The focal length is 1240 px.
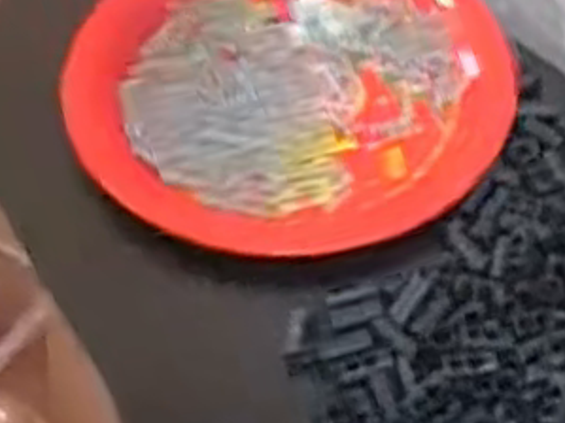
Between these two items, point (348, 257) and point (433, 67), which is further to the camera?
point (433, 67)

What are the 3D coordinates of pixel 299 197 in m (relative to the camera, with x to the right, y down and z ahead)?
(0.006, -0.005, 0.462)

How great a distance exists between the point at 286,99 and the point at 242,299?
3.30 inches

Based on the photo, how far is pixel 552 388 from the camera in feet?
1.266

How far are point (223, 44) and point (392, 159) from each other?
0.295 ft

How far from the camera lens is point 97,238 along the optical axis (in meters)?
0.465

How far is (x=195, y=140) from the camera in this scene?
1.556 feet

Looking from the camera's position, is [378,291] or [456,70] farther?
[456,70]

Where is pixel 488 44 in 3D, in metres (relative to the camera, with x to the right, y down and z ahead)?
(0.082, -0.067, 0.490)

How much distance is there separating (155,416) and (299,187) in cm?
11.3

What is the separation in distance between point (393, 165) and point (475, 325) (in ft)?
0.282

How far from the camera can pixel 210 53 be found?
508 mm

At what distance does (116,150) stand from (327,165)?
0.259 ft

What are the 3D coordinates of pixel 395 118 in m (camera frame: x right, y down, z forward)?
(0.045, -0.037, 0.487)

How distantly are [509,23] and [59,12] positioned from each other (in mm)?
210

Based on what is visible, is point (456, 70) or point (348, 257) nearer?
point (348, 257)

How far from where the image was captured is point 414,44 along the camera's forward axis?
50.5 centimetres

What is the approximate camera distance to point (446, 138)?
0.477m

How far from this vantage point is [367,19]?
518 mm

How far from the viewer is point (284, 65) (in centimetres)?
50.4

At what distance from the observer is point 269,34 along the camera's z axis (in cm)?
51.7
